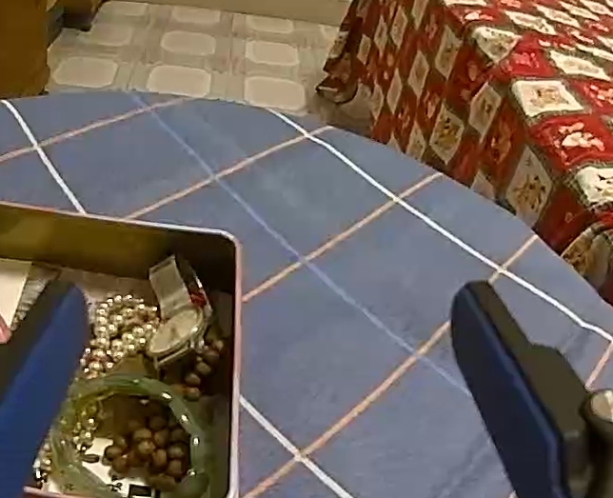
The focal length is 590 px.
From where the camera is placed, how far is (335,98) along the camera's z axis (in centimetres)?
174.7

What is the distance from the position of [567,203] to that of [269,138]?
0.309 metres

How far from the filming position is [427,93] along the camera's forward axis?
97.6 centimetres

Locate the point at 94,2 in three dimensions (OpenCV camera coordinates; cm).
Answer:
(-77.2, -87.8, 188.4)

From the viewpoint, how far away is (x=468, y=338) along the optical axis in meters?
0.111

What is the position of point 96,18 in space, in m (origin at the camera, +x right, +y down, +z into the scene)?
(-0.789, -0.846, 1.964)

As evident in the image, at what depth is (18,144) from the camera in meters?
0.369

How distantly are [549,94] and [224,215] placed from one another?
473 mm

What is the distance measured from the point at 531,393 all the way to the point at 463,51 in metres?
0.840

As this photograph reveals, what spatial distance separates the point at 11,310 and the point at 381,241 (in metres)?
0.227

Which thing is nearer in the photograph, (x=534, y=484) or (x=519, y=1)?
(x=534, y=484)

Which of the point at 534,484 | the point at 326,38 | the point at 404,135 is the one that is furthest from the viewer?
the point at 326,38

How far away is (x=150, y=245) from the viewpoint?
0.295m

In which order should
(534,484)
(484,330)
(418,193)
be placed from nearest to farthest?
(534,484) → (484,330) → (418,193)

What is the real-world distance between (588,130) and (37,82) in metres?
1.341

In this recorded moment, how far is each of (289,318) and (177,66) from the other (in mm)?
1653

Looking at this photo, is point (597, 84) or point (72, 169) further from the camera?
point (597, 84)

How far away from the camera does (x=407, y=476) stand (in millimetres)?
260

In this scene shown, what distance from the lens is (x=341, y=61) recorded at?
157.6 cm

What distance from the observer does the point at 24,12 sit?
3.861ft

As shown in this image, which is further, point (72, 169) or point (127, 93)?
point (127, 93)

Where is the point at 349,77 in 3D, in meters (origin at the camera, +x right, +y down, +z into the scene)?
(0.130, -0.496, 1.650)

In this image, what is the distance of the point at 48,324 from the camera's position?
0.098 metres
